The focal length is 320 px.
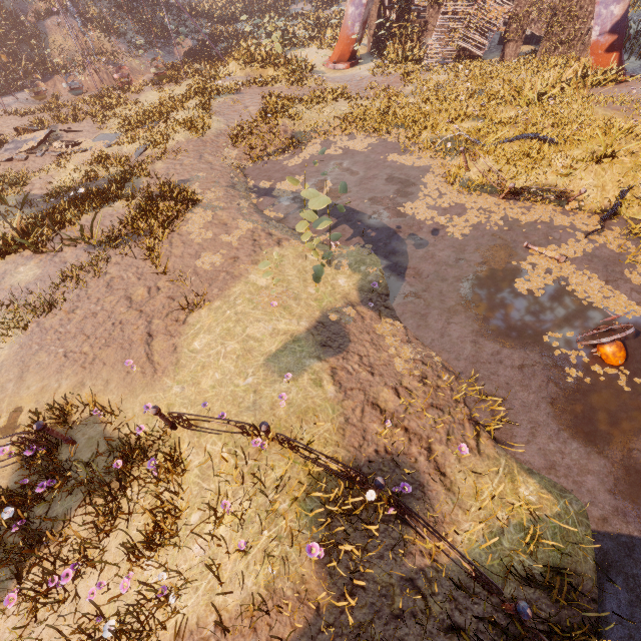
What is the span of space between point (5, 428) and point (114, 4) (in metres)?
40.2

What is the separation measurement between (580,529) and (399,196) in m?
10.5

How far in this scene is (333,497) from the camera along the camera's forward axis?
16.4 feet

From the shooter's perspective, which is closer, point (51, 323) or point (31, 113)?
point (51, 323)

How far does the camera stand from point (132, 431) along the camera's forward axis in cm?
632

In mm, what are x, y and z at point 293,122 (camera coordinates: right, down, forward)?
(-1305, -9726, 15758)

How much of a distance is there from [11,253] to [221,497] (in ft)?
36.4

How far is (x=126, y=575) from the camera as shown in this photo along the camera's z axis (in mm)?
4812

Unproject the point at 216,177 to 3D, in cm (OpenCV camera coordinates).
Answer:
(-417, -574, 1288)

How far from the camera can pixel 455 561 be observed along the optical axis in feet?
14.5

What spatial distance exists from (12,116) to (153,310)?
77.8 ft

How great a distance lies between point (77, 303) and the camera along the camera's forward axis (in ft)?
28.6

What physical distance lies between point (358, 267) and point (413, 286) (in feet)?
5.46

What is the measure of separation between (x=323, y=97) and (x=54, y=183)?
13783 millimetres

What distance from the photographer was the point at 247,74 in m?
21.8

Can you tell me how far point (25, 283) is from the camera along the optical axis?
9.41m

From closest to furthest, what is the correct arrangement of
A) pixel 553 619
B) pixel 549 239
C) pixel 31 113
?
1. pixel 553 619
2. pixel 549 239
3. pixel 31 113

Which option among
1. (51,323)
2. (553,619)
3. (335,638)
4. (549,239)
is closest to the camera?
(335,638)

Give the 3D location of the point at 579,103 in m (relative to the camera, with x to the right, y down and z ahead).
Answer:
(11.07, -9.27, 13.70)

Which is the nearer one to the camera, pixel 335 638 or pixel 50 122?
pixel 335 638

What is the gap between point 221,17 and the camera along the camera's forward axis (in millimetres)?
33750

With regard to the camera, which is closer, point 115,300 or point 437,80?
point 115,300

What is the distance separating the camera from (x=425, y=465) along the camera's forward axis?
5.84m
